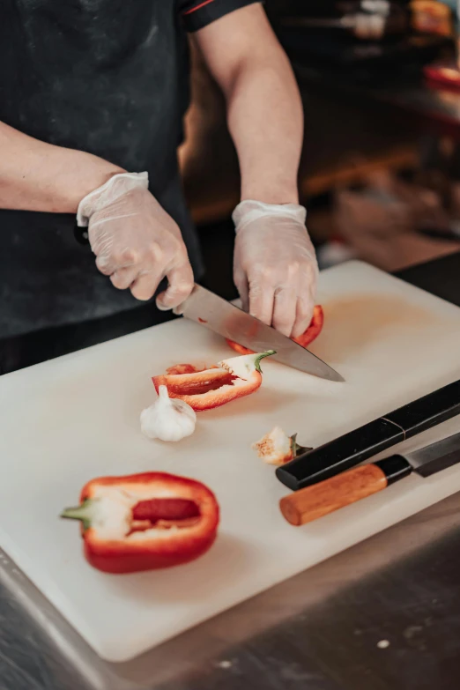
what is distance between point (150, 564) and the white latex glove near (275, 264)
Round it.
0.4 metres
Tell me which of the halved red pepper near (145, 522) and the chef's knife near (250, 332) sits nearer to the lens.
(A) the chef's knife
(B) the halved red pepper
B
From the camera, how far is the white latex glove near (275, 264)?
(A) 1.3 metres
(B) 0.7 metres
A
